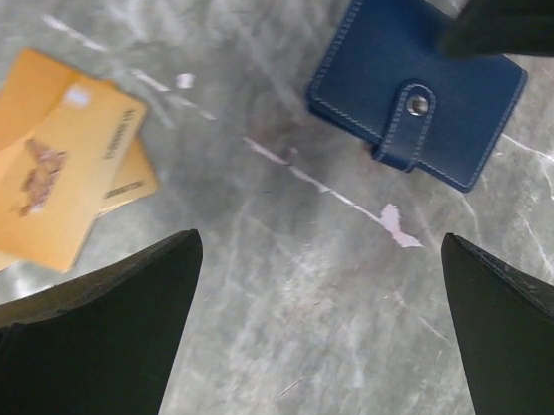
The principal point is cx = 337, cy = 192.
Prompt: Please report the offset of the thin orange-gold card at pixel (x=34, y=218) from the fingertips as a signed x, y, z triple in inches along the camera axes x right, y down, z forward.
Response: -5.1, -0.2, 1.6

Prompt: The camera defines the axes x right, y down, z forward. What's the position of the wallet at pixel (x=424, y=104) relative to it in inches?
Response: 1.7, -1.7, 8.5

